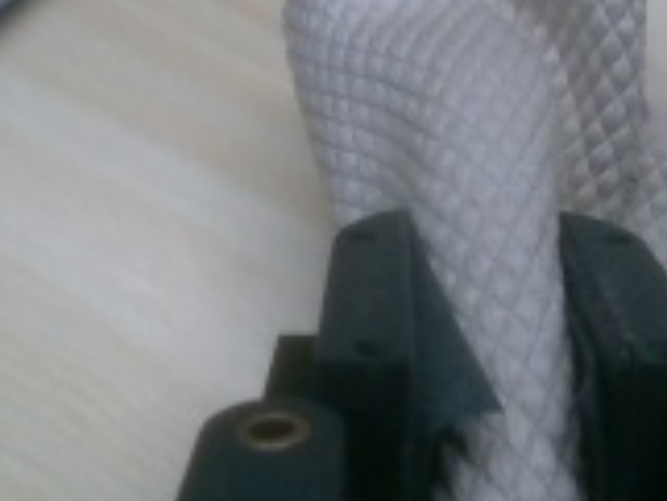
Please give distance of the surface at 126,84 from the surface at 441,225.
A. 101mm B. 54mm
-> A.
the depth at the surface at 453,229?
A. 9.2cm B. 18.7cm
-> A.
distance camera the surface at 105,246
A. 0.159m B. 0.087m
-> A.
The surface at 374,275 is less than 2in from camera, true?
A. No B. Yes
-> A.
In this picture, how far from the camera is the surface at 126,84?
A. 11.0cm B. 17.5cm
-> B.
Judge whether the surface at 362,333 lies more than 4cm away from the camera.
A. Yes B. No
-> A.
